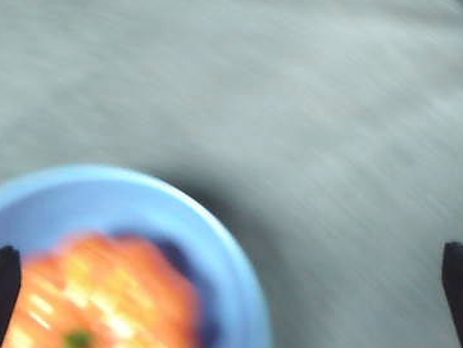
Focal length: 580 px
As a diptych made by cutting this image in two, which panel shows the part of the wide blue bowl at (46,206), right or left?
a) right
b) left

b) left

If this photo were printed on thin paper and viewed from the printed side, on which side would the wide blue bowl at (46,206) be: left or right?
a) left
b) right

a) left

